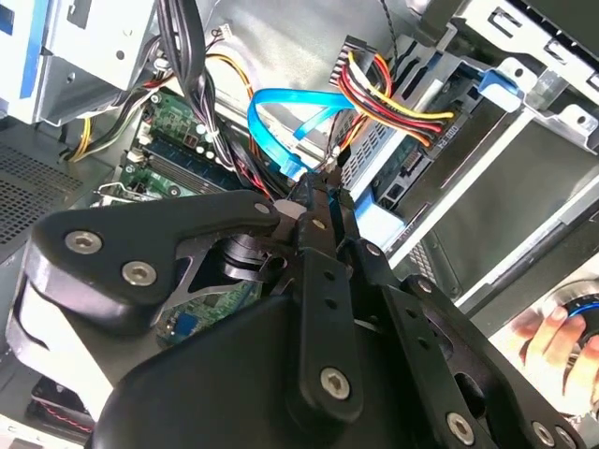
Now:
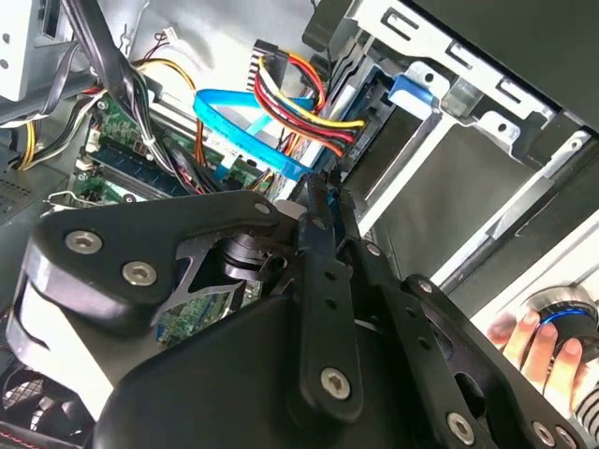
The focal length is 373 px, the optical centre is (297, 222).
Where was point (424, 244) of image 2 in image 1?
[475, 234]
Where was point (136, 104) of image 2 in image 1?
[205, 97]
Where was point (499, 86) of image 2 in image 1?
[589, 80]
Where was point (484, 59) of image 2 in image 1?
[579, 55]
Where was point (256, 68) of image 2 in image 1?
[344, 62]
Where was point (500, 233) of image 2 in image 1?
[572, 219]
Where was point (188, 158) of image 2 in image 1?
[246, 150]
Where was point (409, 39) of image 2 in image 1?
[511, 37]
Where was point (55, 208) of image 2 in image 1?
[104, 198]
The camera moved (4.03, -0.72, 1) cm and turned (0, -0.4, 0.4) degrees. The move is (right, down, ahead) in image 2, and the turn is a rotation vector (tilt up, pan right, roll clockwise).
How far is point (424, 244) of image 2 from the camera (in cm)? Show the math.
In image 1: (475, 234)
Lens distortion: small
Corrected for the turn = (475, 234) rotated by (0, 0.4, -0.4) degrees = (478, 233)
Shift in x = 478 - 424 = 54 px
Pixels from centre = 478 - 297 = 181 px
Depth = (focal length * move right - pixels from centre * move ahead) / shift = (373 * 4.03 - 181 * 1) / 54 = (1503.19 - 181) / 54 = 1322.19 / 54 = 24.5 cm
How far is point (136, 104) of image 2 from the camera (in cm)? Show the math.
In image 1: (205, 97)
Lens distortion: small
Corrected for the turn = (205, 97) rotated by (0, 0.4, -0.4) degrees = (207, 98)
Shift in x = 207 - 136 = 71 px
Pixels from centre = 207 - 297 = -90 px
Depth = (focal length * move right - pixels from centre * move ahead) / shift = (373 * 4.03 - (-90) * 1) / 71 = (1503.19 - (-90)) / 71 = 1593.19 / 71 = 22.4 cm
